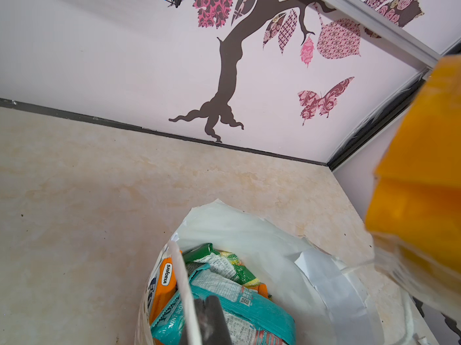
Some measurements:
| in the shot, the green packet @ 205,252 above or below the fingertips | above |
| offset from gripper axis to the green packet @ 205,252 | right: 1 cm, down: 10 cm |
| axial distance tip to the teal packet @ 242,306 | 9 cm |
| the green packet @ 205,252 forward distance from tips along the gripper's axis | 15 cm |
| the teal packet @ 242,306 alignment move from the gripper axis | right: 4 cm, down: 12 cm |
